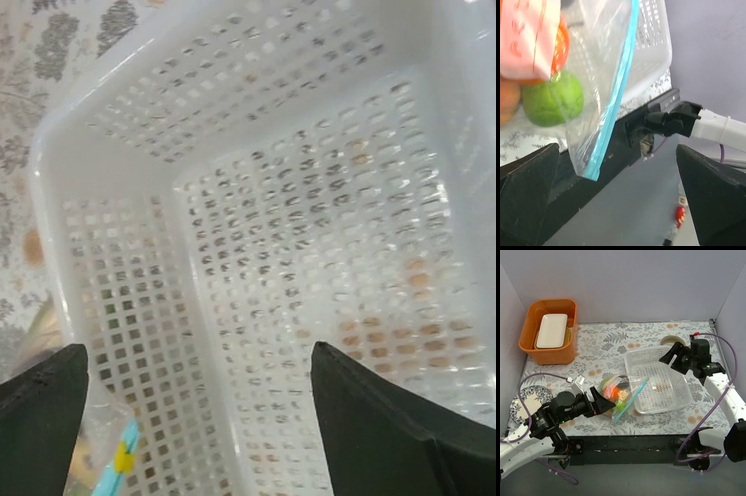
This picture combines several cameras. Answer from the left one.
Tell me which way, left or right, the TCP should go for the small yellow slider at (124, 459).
Left.
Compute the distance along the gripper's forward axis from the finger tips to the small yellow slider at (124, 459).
About 0.5 cm.
